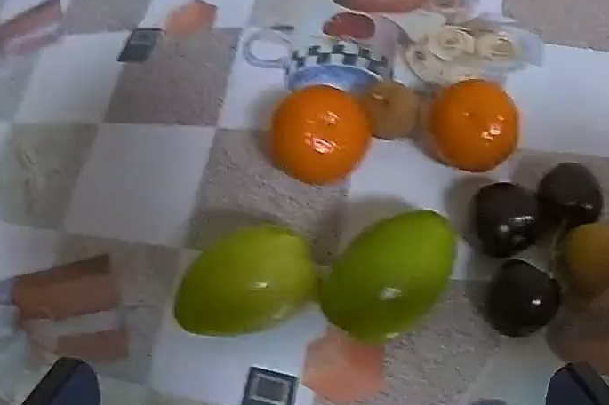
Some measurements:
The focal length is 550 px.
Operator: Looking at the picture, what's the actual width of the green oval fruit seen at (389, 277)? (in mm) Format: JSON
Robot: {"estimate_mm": 34}
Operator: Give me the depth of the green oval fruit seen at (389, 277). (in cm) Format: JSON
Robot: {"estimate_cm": 17.5}
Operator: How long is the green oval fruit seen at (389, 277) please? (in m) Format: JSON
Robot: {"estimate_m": 0.052}
